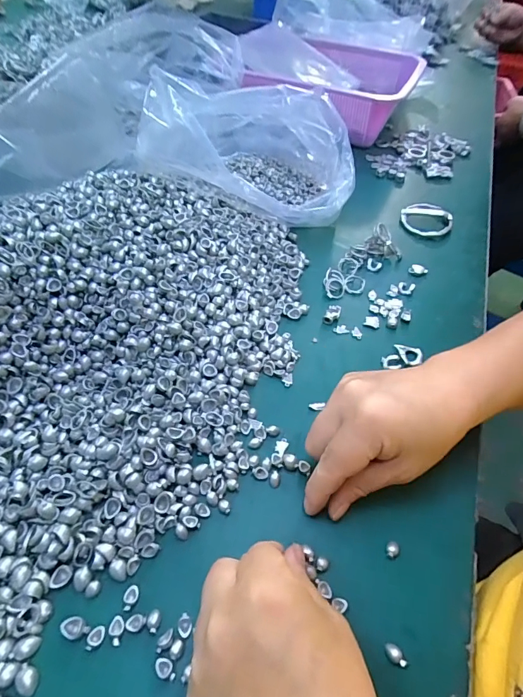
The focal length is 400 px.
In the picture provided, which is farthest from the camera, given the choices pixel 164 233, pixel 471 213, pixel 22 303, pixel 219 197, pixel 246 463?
pixel 471 213

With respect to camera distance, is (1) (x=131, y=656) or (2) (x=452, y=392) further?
(2) (x=452, y=392)

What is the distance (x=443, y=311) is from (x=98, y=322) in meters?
0.318

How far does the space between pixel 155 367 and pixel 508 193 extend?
815 mm

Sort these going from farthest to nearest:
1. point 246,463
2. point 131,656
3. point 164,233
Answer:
1. point 164,233
2. point 246,463
3. point 131,656

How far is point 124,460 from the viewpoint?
26.9 centimetres

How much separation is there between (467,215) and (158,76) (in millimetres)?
371

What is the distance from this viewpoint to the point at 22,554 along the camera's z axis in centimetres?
23.3

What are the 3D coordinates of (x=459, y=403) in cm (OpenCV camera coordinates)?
(12.0, 3.3, 24.4)

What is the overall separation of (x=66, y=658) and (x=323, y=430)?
0.182 m

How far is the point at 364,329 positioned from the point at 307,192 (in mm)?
226

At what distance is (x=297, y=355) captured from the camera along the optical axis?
0.344 m

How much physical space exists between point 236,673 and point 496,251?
3.173 ft

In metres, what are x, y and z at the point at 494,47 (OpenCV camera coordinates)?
(0.458, -0.591, 0.788)

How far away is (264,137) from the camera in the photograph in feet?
1.771

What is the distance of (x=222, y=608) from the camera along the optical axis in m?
0.170

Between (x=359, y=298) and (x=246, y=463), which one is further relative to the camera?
(x=359, y=298)

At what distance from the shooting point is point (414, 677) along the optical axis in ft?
0.688

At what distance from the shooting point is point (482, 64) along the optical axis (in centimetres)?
78.0

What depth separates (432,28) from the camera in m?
0.784

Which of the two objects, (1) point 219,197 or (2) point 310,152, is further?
(2) point 310,152

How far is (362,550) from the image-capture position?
0.251 metres

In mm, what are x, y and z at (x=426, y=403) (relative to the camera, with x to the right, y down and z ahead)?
(97, 33, 237)
